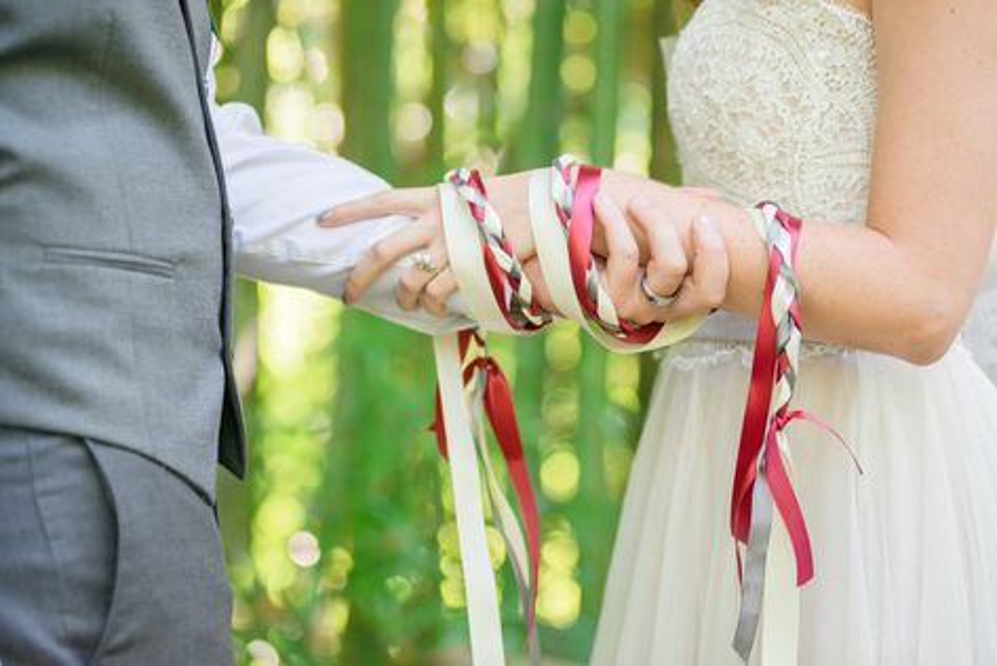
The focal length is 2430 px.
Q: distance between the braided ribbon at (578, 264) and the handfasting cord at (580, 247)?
approx 0.01m

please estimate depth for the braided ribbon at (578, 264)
It's roughly 1.55m from the lens.

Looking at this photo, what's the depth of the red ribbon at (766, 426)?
It's about 1.55m away.

